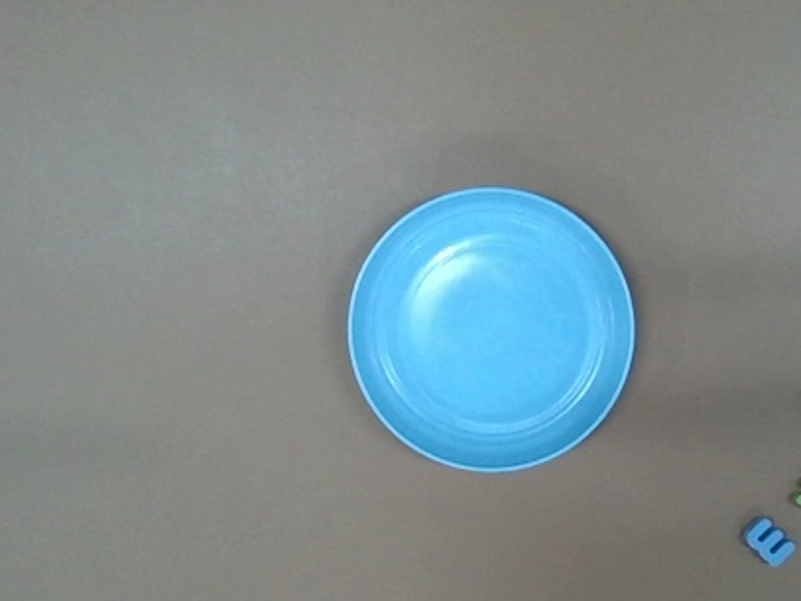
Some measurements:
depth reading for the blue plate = 21.6 inches
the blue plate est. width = 7.8 inches
